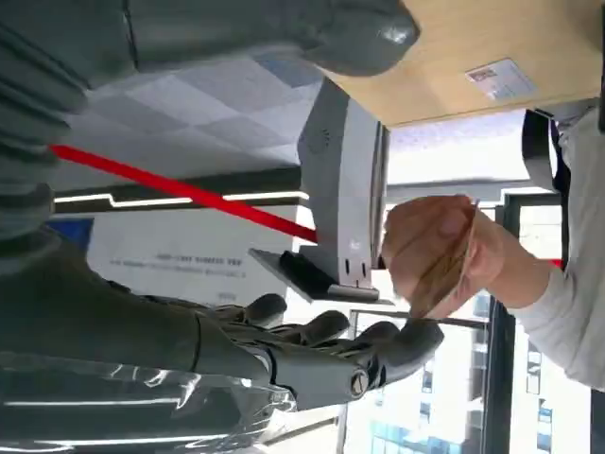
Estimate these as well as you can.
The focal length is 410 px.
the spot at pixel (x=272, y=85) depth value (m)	2.26
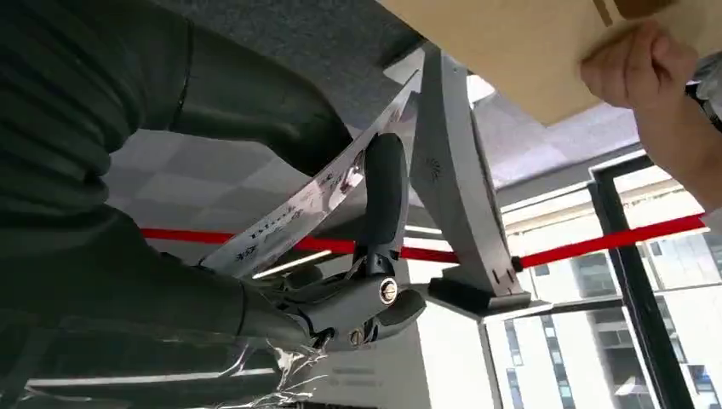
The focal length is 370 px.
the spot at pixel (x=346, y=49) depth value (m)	1.49
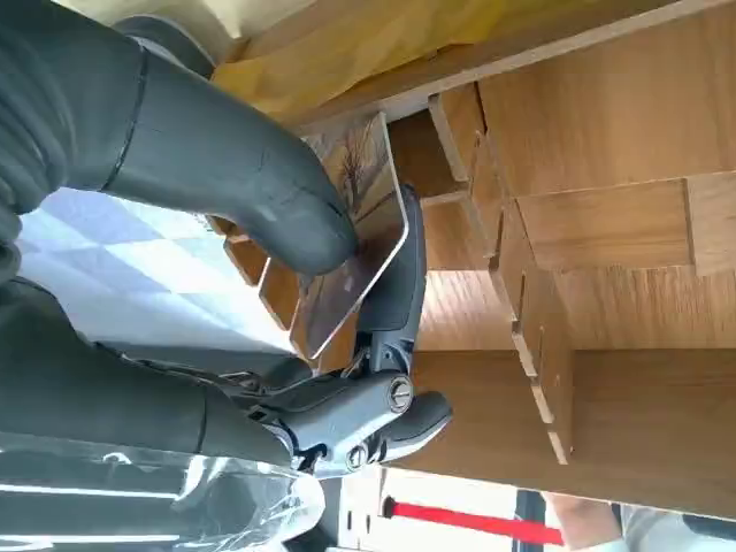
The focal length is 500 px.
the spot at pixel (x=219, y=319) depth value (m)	3.24
